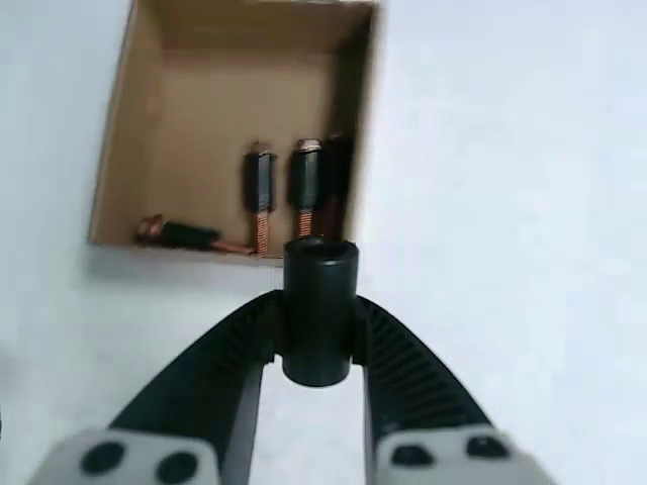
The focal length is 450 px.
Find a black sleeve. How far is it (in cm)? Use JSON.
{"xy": [320, 293], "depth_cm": 10.8}
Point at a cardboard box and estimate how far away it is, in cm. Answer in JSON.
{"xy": [112, 163], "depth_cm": 27.6}
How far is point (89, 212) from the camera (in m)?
0.316
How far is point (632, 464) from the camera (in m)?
0.266
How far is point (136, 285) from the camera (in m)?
0.305
